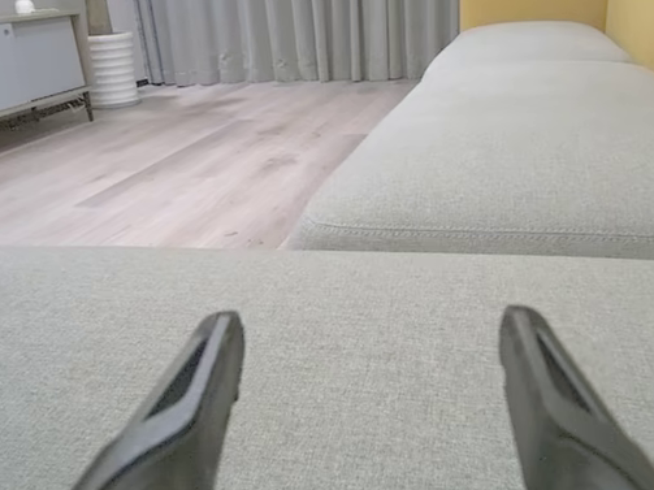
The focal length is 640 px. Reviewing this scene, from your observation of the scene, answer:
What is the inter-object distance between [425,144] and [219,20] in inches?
132.85

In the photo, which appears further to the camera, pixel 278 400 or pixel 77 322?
pixel 77 322

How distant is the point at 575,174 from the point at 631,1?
1599 mm

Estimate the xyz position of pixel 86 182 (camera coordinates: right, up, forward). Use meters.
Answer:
(-0.786, 0.202, 2.156)

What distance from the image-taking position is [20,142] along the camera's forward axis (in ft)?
9.240

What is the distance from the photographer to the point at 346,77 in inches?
150.15

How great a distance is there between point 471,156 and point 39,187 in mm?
1769

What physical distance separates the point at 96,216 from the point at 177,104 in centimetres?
170.0

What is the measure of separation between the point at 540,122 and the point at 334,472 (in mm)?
729

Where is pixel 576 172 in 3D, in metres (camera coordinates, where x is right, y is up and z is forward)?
(0.269, 0.078, 0.682)

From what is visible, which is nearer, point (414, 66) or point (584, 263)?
point (584, 263)

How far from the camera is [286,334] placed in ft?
1.182

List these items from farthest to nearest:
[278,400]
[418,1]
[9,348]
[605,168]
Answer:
[418,1] → [605,168] → [9,348] → [278,400]

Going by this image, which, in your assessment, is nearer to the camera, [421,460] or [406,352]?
[421,460]

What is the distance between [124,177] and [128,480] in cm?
222.3

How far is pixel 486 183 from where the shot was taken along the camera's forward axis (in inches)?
26.95

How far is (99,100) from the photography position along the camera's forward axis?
3.363m

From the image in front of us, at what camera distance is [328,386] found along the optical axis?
1.018ft

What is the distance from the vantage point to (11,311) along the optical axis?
428mm

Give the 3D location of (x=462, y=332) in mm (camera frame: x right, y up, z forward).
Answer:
(74, -48, 348)

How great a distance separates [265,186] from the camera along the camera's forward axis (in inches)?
76.96

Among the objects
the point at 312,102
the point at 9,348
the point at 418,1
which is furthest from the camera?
the point at 418,1

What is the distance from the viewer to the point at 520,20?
2.658 meters
